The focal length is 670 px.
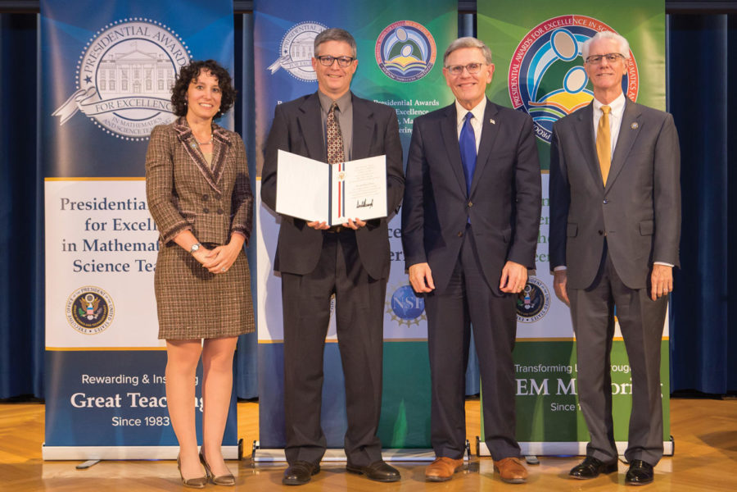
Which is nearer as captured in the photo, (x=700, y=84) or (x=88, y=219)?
(x=88, y=219)

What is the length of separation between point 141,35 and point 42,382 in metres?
2.85

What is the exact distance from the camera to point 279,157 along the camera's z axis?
2842 millimetres

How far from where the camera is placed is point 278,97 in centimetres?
348

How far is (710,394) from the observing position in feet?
16.3

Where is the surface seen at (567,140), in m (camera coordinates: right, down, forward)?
(0.94, -0.50, 3.17)

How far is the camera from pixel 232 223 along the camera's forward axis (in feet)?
10.2

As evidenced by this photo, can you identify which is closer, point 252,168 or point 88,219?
point 88,219

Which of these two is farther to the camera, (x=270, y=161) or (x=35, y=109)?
(x=35, y=109)

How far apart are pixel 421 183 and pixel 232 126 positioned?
109 cm

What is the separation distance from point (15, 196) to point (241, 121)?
69.9 inches

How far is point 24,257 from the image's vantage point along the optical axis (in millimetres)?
5043

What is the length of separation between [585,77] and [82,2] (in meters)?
2.65

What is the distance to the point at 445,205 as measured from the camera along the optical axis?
306 cm

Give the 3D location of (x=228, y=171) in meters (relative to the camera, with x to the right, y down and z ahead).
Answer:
(-0.64, -0.34, 3.09)

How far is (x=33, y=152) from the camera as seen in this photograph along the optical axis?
5.04 meters

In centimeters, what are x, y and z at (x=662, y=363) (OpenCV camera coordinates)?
(151, 60, 344)

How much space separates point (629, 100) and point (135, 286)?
8.57 feet

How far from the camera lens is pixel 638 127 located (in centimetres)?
304

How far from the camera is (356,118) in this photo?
10.1ft

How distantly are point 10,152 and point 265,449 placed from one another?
314cm
